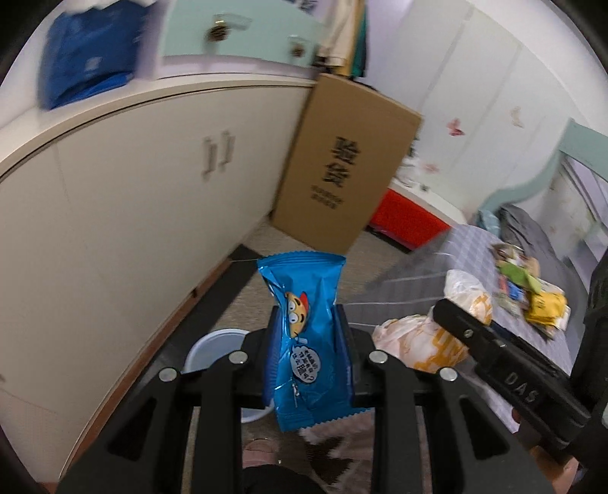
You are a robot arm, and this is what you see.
What is the distance between the camera and point x=363, y=138, in millimetres? Roughly is fine. 810 mm
quick check: the cabinet at x=133, y=197 or the pale blue bin at x=212, y=349 closer to cam? The cabinet
What's the z-distance of the blue snack packet at x=304, y=330 from the camera, in millimetres? Roughly is fine. 109 mm
Please tell me the depth of point x=132, y=351 as seen from the camera. Use millimetres. Roughly is fine. 532 mm
Depth reading at point x=304, y=230, in millimetres? Roughly is fine. 1196 mm
